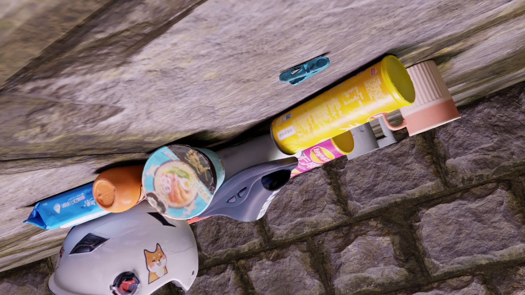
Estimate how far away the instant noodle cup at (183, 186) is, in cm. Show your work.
Edges: (141, 178), (224, 178)
Physical size across the view ~ 13.0 cm
Apparent size = 224 - 141 = 83 px
Focal length ~ 380 px
Distance from the camera = focal length * physical size / apparent size = 380 * 13.0 / 83 = 59.5 cm
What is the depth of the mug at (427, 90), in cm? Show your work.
Edges: (382, 118), (447, 88)
Physical size across the view ~ 12.3 cm
Apparent size = sqrt((447 - 382)**2 + (118 - 88)**2) = 72 px
Distance from the camera = focal length * physical size / apparent size = 380 * 12.3 / 72 = 64.9 cm
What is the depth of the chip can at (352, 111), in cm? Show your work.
Edges: (277, 146), (407, 72)
Physical size across the view ~ 22.2 cm
Apparent size = sqrt((407 - 277)**2 + (146 - 72)**2) = 150 px
Distance from the camera = focal length * physical size / apparent size = 380 * 22.2 / 150 = 56.2 cm
